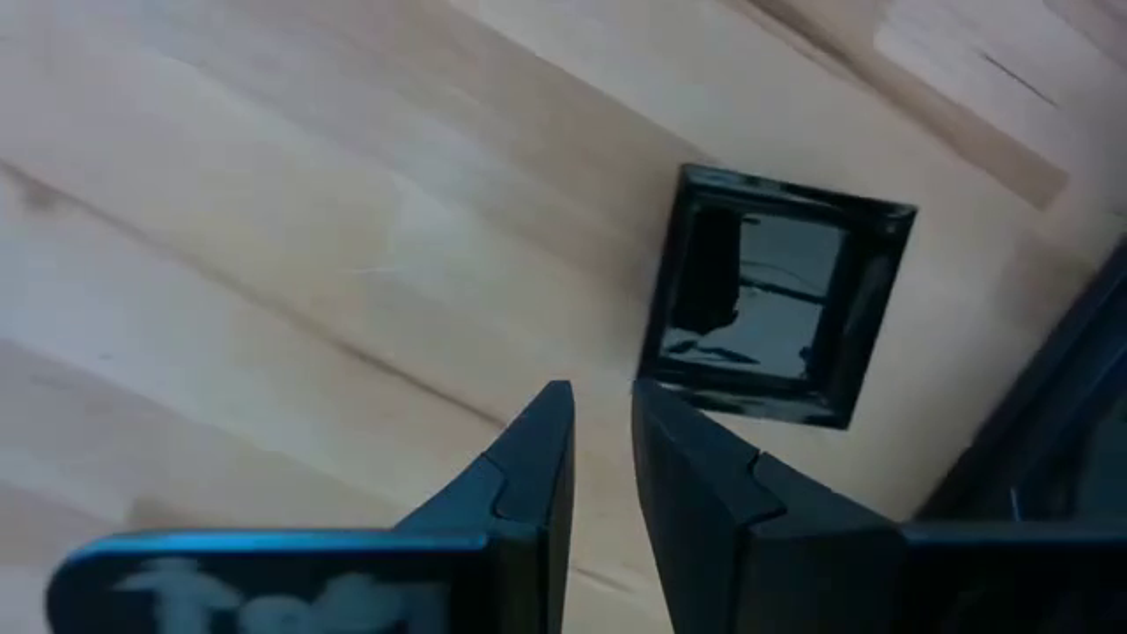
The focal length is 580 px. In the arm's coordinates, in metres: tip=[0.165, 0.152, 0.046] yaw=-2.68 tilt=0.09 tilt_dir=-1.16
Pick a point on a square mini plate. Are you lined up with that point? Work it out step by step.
Square mini plate: at (779, 294)
Spot straight below the gripper: (596, 328)
Gap right in the image ≈ 0.046 m
Gap up in the image ≈ 0.013 m
Image right, in the arm's axes = (cos(yaw), sin(yaw)) = (cos(-2.68), sin(-2.68)) = (-0.895, -0.445)
Image up, in the arm's axes = (-sin(yaw), cos(yaw)) = (0.445, -0.895)
Move = gap right * image right + gap up * image up = 0.046 * (-0.895, -0.445) + 0.013 * (0.445, -0.895) = (-0.035, -0.032) m
New position = tip + move = (0.165, 0.152) + (-0.035, -0.032) = (0.130, 0.120) m
Length of the move = sqrt((-0.035)^2 + (-0.032)^2) = 0.047 m
Lined up (within 0.02 m)? 0.047 >= 0.02, so no
